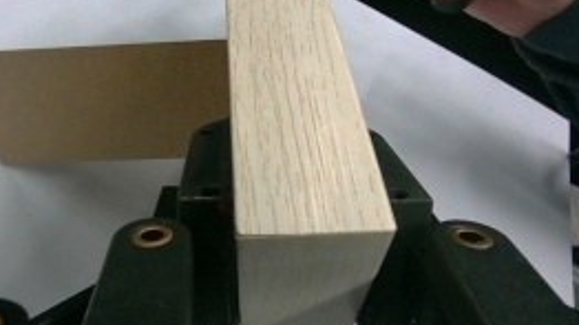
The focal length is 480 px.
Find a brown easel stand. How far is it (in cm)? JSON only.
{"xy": [102, 102], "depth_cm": 24.3}
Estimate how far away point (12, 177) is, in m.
0.262
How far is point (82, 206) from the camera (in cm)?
26.5
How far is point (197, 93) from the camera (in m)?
0.240
